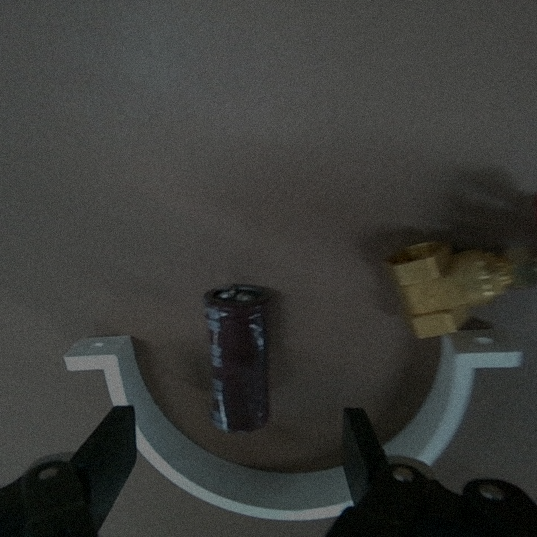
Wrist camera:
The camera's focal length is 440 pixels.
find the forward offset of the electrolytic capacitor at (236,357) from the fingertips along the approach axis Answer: 2.3 centimeters
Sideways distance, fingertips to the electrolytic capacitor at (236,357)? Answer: left by 0.2 centimeters
